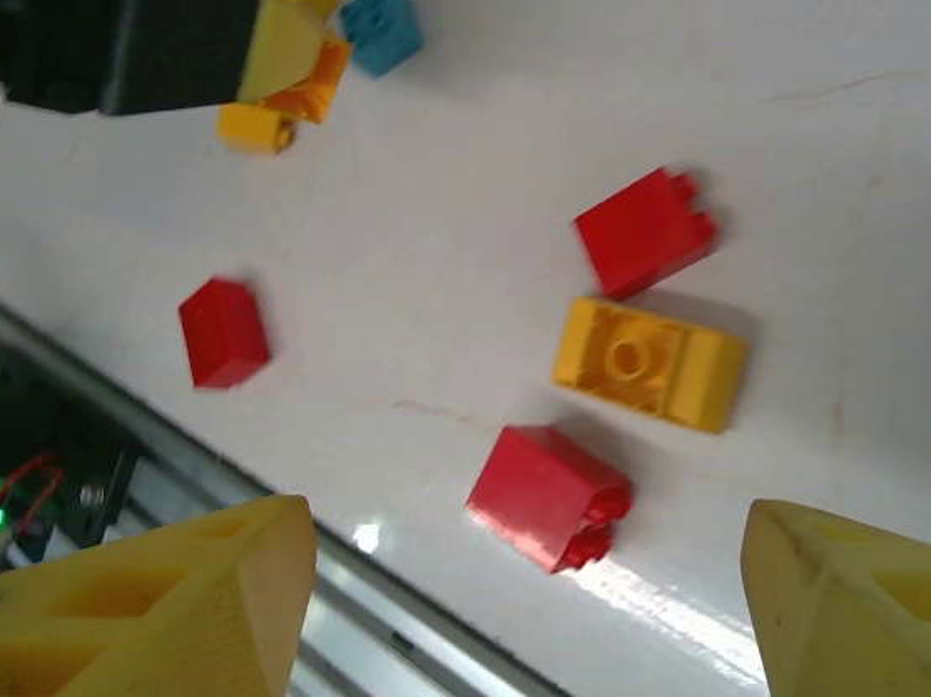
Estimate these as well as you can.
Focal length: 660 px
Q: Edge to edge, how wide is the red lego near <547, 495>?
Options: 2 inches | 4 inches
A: 2 inches
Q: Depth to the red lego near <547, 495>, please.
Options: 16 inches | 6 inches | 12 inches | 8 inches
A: 8 inches
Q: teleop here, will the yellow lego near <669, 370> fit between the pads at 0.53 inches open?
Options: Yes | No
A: No
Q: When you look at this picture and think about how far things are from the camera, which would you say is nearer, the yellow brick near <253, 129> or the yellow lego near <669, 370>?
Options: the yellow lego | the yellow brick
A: the yellow lego
